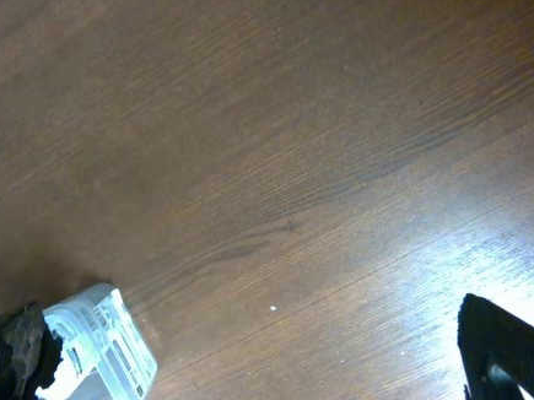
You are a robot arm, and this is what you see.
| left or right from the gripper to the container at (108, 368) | left |
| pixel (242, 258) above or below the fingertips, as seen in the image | above |
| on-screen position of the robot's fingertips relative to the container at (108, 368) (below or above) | above |
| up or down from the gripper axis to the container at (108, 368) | down |
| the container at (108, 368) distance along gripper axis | 153 millimetres |
